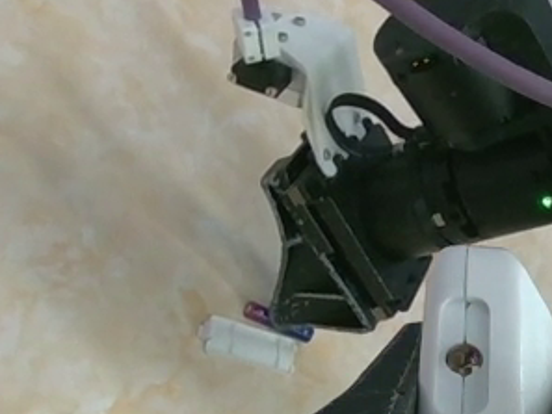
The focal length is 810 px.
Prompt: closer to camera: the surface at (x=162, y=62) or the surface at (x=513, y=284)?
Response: the surface at (x=513, y=284)

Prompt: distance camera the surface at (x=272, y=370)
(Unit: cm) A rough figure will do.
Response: around 48 cm

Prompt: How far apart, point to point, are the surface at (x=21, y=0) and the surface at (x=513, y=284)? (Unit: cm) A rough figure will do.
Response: around 45 cm

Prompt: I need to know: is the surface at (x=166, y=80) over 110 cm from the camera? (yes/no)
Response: no

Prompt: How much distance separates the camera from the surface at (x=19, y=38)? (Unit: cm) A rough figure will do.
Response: around 50 cm

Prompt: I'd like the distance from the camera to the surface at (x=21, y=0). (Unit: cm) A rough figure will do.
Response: around 51 cm

